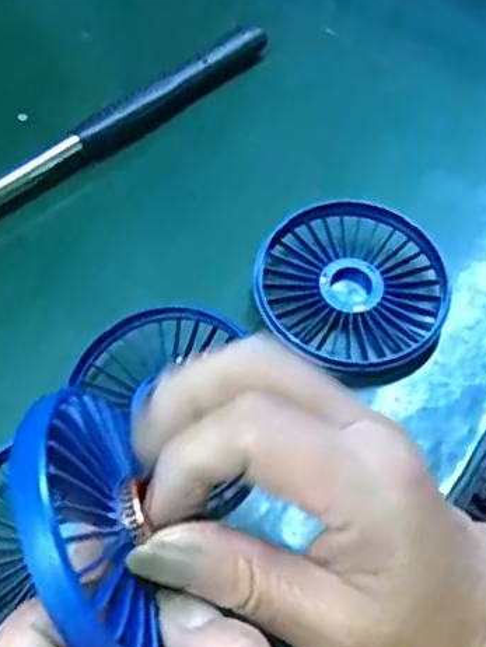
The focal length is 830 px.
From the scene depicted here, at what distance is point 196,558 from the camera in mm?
213

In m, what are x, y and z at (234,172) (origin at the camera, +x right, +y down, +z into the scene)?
(-0.005, -0.080, 0.445)

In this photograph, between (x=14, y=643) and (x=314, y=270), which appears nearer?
(x=14, y=643)

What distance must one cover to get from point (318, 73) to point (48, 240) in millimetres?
186

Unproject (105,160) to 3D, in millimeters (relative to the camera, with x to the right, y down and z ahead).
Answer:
(-74, -87, 445)

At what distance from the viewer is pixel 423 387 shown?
366 millimetres

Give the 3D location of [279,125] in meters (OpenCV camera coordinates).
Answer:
(0.020, -0.109, 0.463)

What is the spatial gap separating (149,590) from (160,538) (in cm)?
1.6

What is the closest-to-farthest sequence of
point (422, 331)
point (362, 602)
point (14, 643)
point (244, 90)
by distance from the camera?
point (14, 643)
point (362, 602)
point (422, 331)
point (244, 90)

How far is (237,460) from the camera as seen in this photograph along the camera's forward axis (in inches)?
8.35

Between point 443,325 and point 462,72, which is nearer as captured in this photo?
point 443,325

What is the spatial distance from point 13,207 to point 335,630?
0.283 metres

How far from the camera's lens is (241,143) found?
45.5 centimetres

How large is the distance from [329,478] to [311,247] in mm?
201

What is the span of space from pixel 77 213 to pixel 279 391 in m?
0.234

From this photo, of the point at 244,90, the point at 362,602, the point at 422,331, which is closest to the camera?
the point at 362,602

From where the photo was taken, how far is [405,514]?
8.48 inches

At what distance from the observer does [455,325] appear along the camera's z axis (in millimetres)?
383

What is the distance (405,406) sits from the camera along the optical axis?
36.0 cm

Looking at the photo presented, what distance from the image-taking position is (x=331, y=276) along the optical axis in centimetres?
38.7

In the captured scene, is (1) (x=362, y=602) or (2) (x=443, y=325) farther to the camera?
(2) (x=443, y=325)

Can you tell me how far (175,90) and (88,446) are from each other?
265mm

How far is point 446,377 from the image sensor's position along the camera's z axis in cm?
36.8
